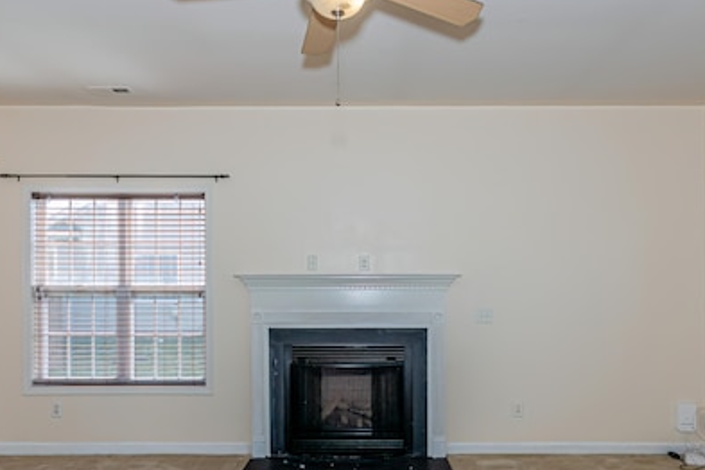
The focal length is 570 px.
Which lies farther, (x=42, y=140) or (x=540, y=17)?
(x=42, y=140)

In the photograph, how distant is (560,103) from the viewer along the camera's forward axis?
4.25 metres

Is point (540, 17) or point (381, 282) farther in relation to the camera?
point (381, 282)

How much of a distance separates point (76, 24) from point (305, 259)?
2.06 m

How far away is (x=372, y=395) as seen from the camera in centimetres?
421

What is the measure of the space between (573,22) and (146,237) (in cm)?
334

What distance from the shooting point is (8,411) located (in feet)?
14.8

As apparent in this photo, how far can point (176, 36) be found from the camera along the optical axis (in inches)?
130

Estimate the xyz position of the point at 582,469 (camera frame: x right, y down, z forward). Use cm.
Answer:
(161, 164, 376)

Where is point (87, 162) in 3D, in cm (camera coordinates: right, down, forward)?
(-198, -53, 458)

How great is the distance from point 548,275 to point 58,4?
346 centimetres

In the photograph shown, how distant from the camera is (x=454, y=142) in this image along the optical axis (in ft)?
14.4

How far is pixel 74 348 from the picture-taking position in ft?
14.9

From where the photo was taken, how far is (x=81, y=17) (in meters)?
3.12

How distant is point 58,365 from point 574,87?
4.33 meters

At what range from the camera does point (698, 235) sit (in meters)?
4.18

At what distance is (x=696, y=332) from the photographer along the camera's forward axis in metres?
4.12

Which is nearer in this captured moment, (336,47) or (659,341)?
(336,47)

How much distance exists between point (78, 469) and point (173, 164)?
229 cm

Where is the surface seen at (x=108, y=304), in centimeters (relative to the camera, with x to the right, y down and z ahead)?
(-184, 54, 453)

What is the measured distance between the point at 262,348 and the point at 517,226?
84.0 inches
